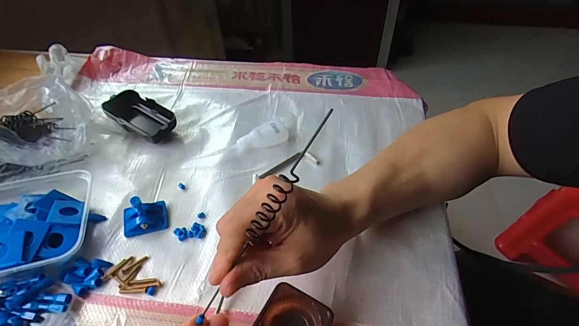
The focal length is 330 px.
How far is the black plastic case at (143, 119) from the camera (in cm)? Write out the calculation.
Endpoints: (108, 99), (171, 132)
Physical size ≈ 9.7 cm
Size in pixels = √((171 − 108)² + (132 − 99)²) = 71 px
Distance from the camera = focal length × physical size ÷ size in pixels = 330 × 9.7 ÷ 71 = 45.1 cm
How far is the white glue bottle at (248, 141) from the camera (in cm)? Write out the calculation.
Endpoints: (195, 158), (283, 123)
Physical size ≈ 12.1 cm
Size in pixels = √((283 − 195)² + (158 − 123)²) = 95 px
Distance from the camera = focal length × physical size ÷ size in pixels = 330 × 12.1 ÷ 95 = 42.0 cm
